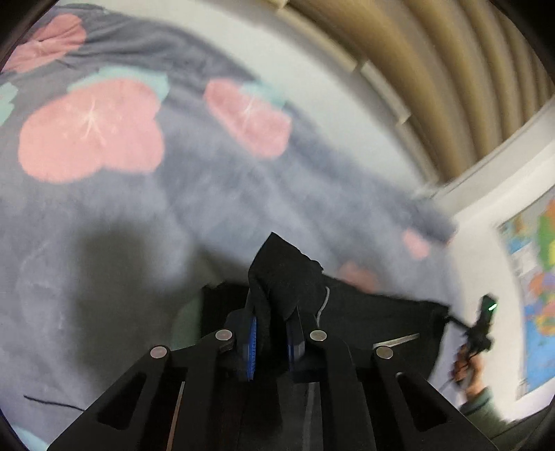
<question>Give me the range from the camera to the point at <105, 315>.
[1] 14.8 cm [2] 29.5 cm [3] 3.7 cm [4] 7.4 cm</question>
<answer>[1] 14.8 cm</answer>
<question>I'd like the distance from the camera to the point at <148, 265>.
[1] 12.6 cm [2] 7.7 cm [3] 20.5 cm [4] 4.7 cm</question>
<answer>[3] 20.5 cm</answer>
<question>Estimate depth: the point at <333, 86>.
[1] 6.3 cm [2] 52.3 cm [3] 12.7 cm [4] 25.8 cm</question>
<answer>[2] 52.3 cm</answer>
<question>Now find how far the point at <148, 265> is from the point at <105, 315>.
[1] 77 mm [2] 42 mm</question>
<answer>[1] 77 mm</answer>
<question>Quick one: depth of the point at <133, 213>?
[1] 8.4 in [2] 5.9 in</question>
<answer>[1] 8.4 in</answer>
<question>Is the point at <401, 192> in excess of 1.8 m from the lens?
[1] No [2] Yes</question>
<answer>[1] No</answer>
